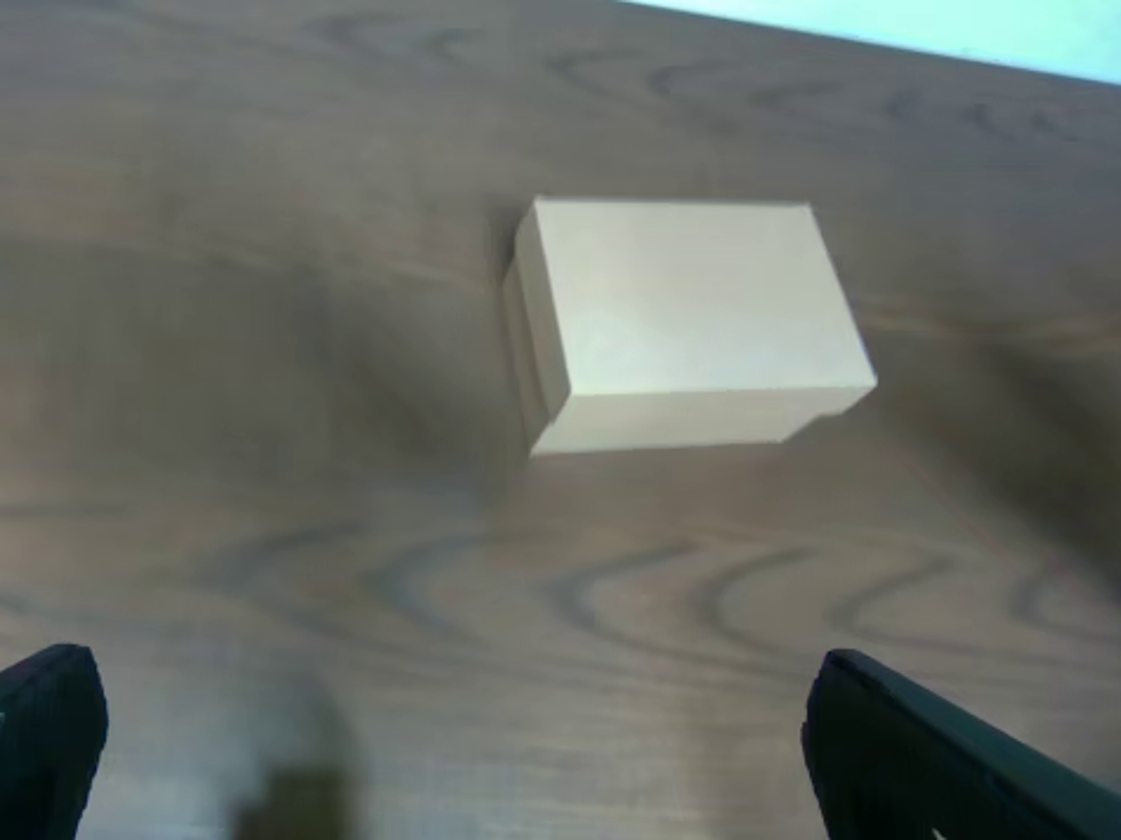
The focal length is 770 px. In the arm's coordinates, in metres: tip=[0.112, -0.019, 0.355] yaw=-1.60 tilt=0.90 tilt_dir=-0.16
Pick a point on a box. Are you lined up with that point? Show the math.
Box: at (683, 333)
Where the gripper would land if lowered straight down: (337, 753)
Offset right in the picture ≈ 0.180 m
Offset up in the picture ≈ 0.227 m
Picture right, in the arm's axes = (cos(yaw), sin(yaw)) = (cos(-1.60), sin(-1.60)) = (-0.029, -1.000)
Picture up, in the arm's axes = (-sin(yaw), cos(yaw)) = (1.000, -0.029)
Move = offset right × picture right + offset up × picture up = 0.180 × (-0.029, -1.000) + 0.227 × (1.000, -0.029) = (0.222, -0.187) m
New position = tip + move = (0.112, -0.019) + (0.222, -0.187) = (0.334, -0.206) m
Length of the move = √(0.222² + (-0.187)²) = 0.290 m
Lined up (within 0.02 m)? 0.290 ≥ 0.02, so no
